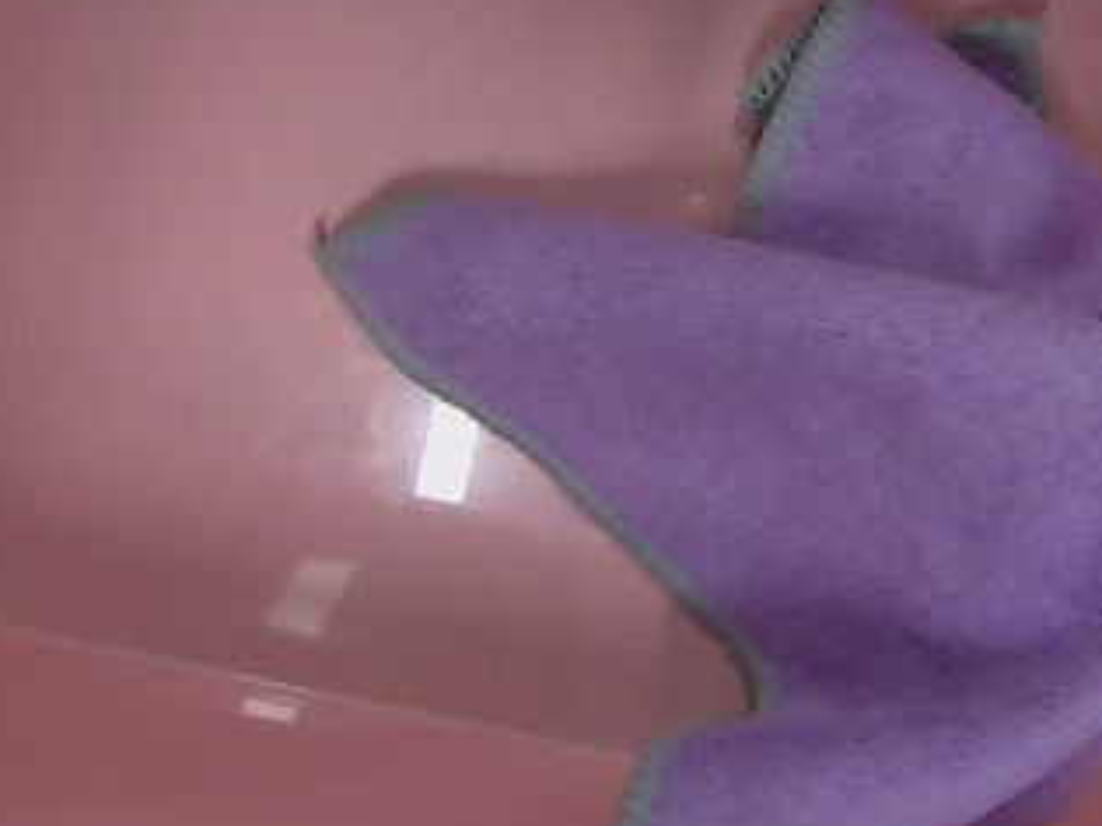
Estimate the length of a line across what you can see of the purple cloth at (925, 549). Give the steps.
Real size ≈ 13.7 cm
Edges: (749, 181), (1055, 818)
Size in the image = √((1055 - 749)² + (818 - 181)²) = 707 px
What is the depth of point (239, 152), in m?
0.30
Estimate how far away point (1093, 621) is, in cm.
27.0
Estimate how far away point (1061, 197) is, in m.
0.28
